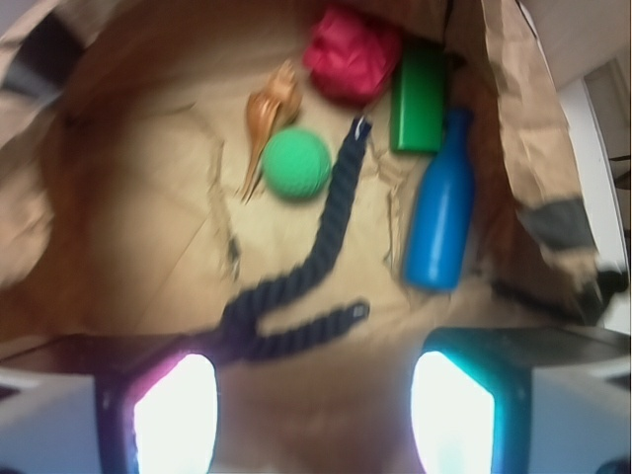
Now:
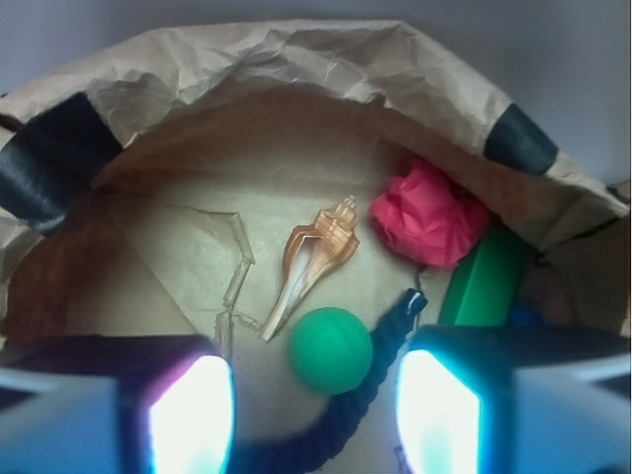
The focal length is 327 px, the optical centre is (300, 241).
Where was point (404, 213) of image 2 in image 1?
[329, 54]
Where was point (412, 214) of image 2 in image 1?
[335, 51]
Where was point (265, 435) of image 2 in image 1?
[275, 273]
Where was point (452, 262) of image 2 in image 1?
[376, 84]
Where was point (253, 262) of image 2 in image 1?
[224, 142]
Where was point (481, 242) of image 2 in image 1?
[402, 63]
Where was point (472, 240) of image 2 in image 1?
[388, 60]
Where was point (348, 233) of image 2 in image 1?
[289, 87]
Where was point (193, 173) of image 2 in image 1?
[151, 84]
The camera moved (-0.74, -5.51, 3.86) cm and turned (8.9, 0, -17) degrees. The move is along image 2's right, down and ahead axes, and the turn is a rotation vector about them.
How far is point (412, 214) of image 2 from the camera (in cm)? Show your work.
Same point in image 1: (335, 51)
Lens distortion: small
Corrected for the turn = (335, 51) rotated by (-8.9, 0, 17) degrees = (376, 130)
Parallax in y = 130 − 214 = -84 px
Pixels from centre = 130 − 241 = -111 px
Depth = (focal length × move down − pixels from centre × move ahead) ÷ parallax = (327 × (-5.51) − (-111) × 3.86) ÷ (-84) = (-1801.77 − (-428.46)) ÷ (-84) = -1373.31 ÷ (-84) = 16.3 cm
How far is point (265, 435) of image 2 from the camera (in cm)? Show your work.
Same point in image 1: (275, 273)
Lens distortion: small
Corrected for the turn = (275, 273) rotated by (-8.9, 0, 17) degrees = (258, 316)
Parallax in y = 316 − 435 = -119 px
Pixels from centre = 316 − 241 = 75 px
Depth = (focal length × move down − pixels from centre × move ahead) ÷ parallax = (327 × (-5.51) − 75 × 3.86) ÷ (-119) = (-1801.77 − 289.5) ÷ (-119) = -2091.27 ÷ (-119) = 17.6 cm
